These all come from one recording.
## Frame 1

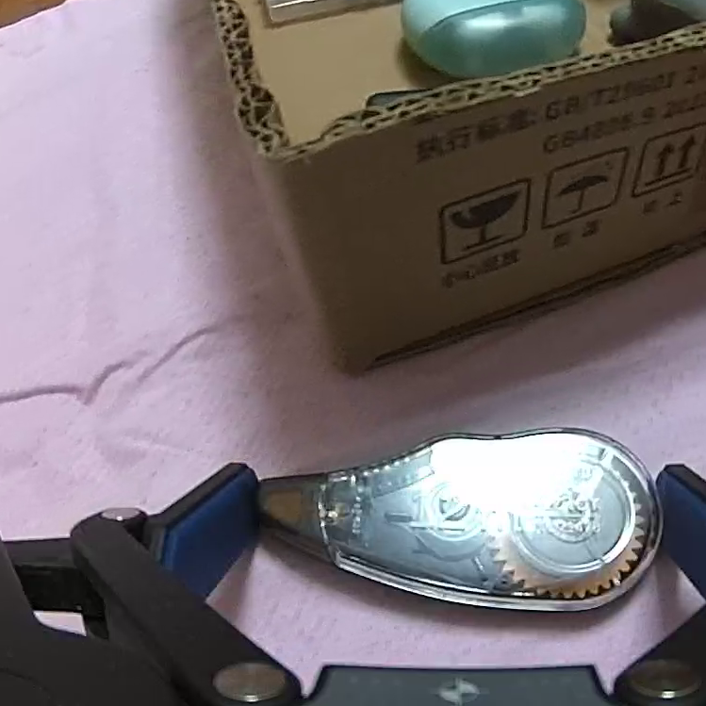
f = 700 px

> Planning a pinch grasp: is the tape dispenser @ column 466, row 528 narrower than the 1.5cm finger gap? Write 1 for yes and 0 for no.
0
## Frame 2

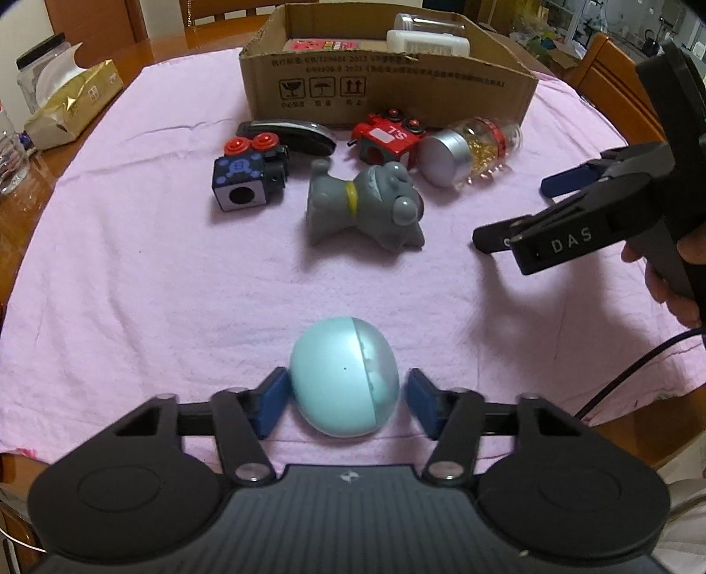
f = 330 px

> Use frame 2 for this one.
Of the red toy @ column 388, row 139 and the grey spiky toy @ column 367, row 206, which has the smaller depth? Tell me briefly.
The grey spiky toy, by the look of it.
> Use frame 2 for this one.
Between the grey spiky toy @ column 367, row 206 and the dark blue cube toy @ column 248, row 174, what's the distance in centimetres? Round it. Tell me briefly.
Looks like 8cm.
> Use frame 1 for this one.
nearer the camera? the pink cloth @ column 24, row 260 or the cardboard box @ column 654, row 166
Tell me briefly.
The cardboard box is closer to the camera.
